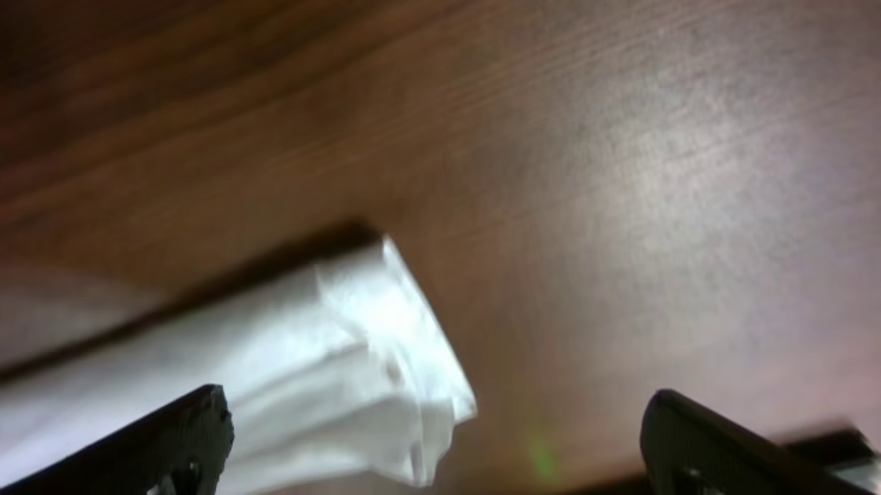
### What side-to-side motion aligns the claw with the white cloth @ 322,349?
Left 52 millimetres

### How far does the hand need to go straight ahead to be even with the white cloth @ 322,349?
Around 92 millimetres

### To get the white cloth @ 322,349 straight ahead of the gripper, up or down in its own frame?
Down

